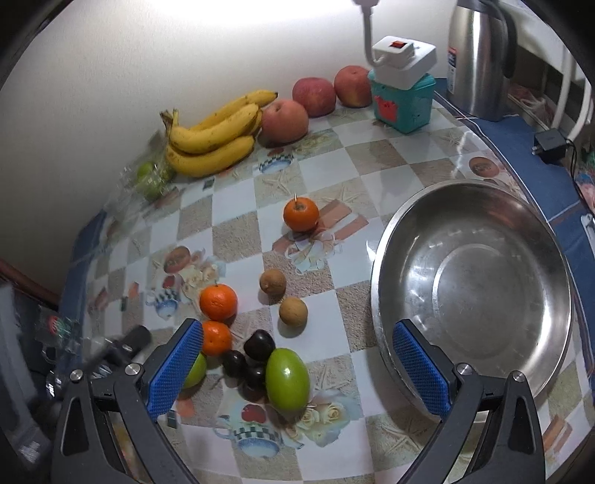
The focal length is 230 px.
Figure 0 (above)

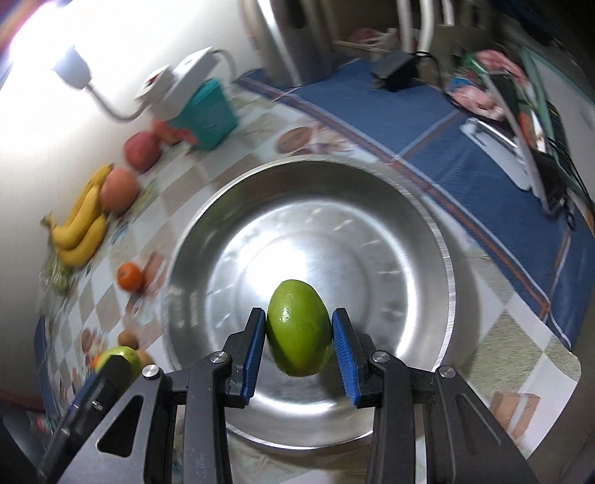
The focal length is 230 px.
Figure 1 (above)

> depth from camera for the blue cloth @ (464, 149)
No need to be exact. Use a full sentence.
The depth of the blue cloth @ (464, 149) is 18cm.
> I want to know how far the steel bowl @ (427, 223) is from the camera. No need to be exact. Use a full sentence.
The scene depth at the steel bowl @ (427, 223) is 14cm.
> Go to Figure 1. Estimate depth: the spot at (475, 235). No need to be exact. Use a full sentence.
By my estimate, the spot at (475, 235) is 15cm from the camera.
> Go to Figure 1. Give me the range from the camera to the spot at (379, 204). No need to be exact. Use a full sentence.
The range from the camera to the spot at (379, 204) is 17cm.
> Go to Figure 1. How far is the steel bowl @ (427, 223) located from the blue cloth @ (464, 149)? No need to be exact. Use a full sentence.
The actual distance between the steel bowl @ (427, 223) and the blue cloth @ (464, 149) is close to 15cm.
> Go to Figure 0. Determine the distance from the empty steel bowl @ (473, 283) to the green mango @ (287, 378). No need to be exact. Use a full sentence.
The segment joining the empty steel bowl @ (473, 283) and the green mango @ (287, 378) has a length of 19cm.
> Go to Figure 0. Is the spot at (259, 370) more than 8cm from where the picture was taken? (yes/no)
yes
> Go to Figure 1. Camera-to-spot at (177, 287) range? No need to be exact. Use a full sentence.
Looking through the camera, the spot at (177, 287) is about 18cm away.
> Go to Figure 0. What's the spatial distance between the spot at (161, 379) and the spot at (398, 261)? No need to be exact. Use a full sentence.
The actual distance between the spot at (161, 379) and the spot at (398, 261) is close to 19cm.
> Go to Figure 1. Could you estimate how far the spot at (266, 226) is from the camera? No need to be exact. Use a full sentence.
From where the picture was taken, the spot at (266, 226) is about 21cm away.
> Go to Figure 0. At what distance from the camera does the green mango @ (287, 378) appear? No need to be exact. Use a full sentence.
The green mango @ (287, 378) is at a depth of 15cm.
